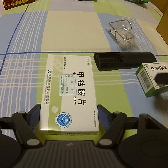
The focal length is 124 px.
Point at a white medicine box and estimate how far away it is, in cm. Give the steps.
Pixel: (70, 94)
Opposite edges: (42, 93), (95, 95)
Size in pixels = √((95 − 42)² + (95 − 93)²) = 53 px
True size ≈ 6.6 cm
Depth = focal length × true size / size in pixels = 124 × 6.6 / 53 = 15.4 cm
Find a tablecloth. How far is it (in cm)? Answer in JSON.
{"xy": [72, 29], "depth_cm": 27.7}
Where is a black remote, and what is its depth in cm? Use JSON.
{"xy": [124, 61], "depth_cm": 21.9}
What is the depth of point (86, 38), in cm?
26.2
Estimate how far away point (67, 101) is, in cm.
14.6
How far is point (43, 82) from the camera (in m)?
0.194
